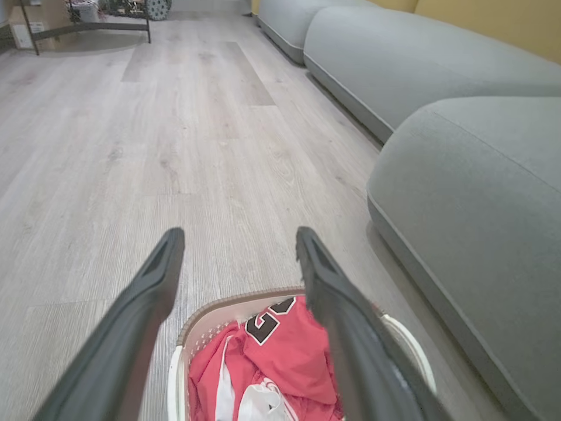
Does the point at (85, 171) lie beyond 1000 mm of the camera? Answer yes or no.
no
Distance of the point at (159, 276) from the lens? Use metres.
0.083
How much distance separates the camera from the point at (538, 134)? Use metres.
0.464
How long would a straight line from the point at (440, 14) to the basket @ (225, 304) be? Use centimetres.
181.0
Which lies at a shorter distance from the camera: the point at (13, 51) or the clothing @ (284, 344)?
clothing @ (284, 344)
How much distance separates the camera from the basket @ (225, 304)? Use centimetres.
40.3
